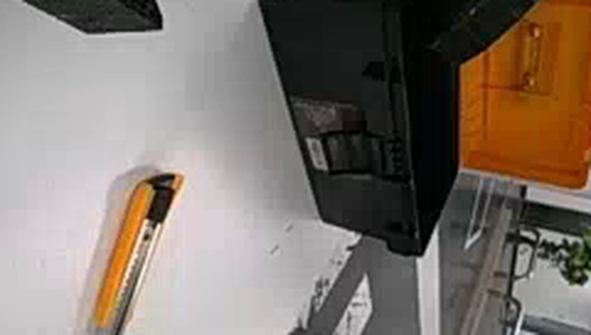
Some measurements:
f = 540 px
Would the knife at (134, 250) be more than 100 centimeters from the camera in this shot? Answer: nope
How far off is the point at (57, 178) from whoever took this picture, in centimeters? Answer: 36.6 centimeters
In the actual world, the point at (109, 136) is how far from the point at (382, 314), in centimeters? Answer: 360.2 centimeters
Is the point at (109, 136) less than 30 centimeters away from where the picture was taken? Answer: nope
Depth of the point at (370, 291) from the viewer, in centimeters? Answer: 341.9 centimeters
